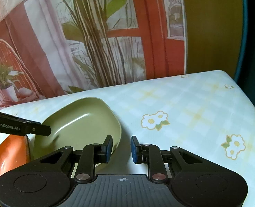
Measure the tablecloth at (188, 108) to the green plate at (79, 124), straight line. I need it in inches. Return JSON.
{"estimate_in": 7.4}
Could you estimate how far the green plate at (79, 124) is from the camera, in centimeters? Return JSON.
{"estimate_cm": 20.2}
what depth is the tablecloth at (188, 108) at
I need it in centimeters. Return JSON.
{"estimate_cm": 20.9}
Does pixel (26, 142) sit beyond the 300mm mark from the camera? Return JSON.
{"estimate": false}
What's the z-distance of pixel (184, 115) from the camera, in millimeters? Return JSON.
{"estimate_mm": 199}
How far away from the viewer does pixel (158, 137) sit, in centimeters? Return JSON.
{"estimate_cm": 18.0}
